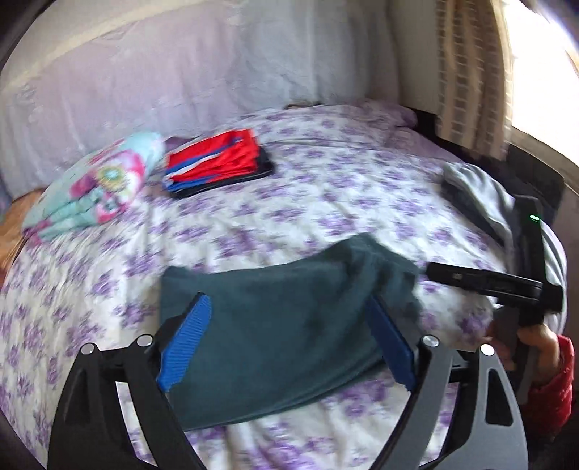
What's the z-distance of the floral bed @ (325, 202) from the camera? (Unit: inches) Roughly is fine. ~16 in.
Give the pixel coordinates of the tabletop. No tabletop in view.
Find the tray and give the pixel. Can't see any tray.
